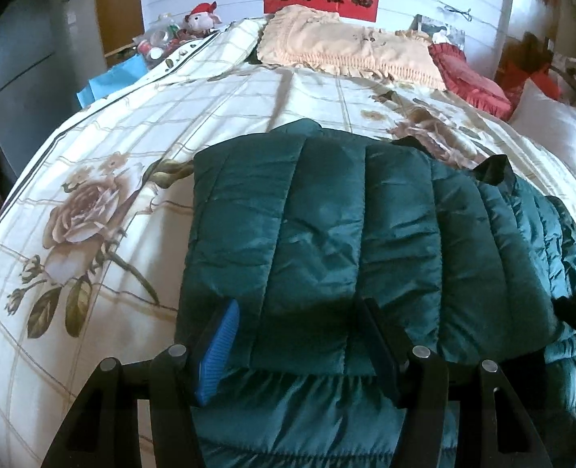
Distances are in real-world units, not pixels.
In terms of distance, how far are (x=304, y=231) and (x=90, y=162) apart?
380 mm

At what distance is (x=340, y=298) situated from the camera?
112 mm

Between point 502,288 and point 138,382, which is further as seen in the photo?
point 502,288

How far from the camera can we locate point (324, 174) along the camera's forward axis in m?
0.151

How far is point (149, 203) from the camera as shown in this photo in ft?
0.725

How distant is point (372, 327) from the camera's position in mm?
88

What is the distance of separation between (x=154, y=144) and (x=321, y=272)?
1.025ft

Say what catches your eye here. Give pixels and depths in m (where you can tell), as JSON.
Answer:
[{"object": "plush toy", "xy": [202, 18]}, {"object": "red heart cushion", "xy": [470, 76], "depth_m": 0.589}, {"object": "cream quilt", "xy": [119, 161], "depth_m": 0.283}, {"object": "white pillow", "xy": [554, 122]}, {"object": "dark green quilted puffer jacket", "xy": [340, 230], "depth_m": 0.130}, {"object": "peach pillow", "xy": [340, 44], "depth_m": 0.643}]

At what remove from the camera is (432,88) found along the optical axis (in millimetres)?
641

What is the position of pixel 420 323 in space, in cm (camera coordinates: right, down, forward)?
(6.4, 4.3, 10.2)

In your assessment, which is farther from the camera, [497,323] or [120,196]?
[120,196]

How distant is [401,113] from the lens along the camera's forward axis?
1.179 feet

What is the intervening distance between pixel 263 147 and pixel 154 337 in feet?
0.512

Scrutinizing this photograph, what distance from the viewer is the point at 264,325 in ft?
0.363

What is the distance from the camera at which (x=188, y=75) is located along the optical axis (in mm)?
587

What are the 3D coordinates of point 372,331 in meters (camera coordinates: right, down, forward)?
(0.033, 0.038, 0.088)

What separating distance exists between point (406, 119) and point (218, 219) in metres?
0.363

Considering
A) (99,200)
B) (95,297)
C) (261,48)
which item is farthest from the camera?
(261,48)
